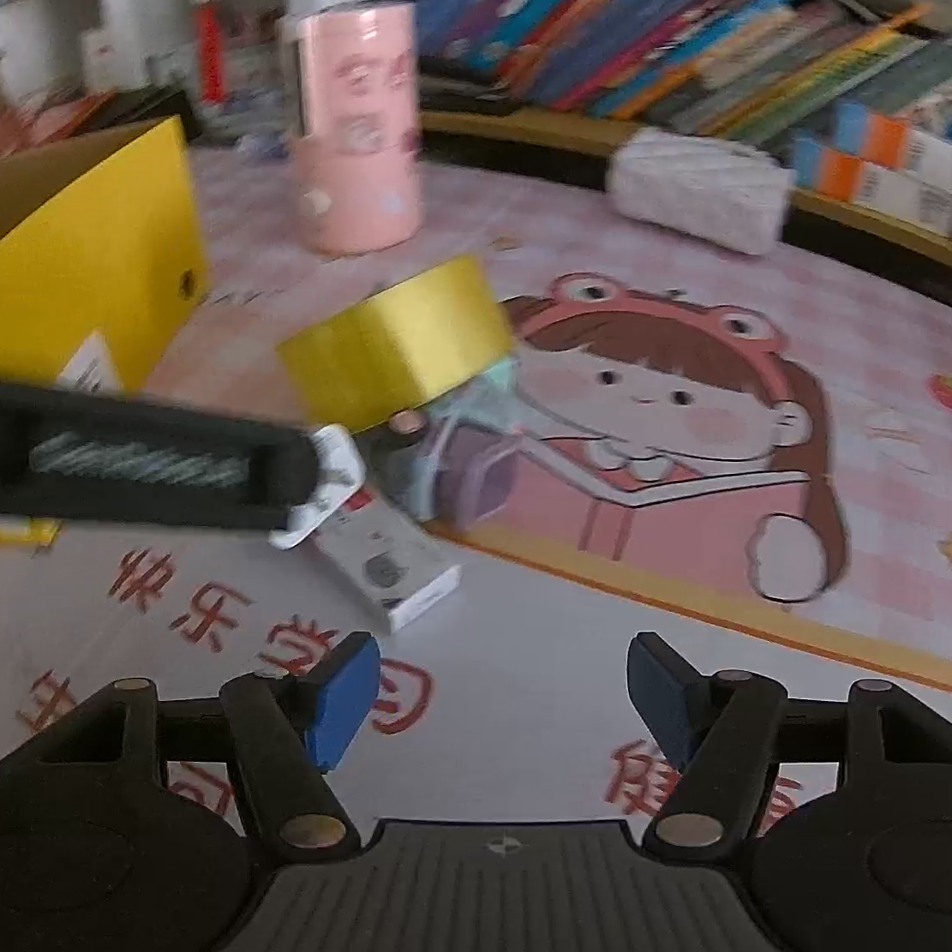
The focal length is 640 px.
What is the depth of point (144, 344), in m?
0.298
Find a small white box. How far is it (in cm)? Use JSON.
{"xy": [382, 552], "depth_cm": 21.5}
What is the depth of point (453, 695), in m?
0.197
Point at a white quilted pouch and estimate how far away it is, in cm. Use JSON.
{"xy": [725, 192], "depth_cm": 37.9}
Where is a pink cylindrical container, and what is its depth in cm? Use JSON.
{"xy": [349, 61], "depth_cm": 29.8}
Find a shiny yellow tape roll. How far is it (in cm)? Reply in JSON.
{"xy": [429, 332], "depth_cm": 22.1}
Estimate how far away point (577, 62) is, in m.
0.484
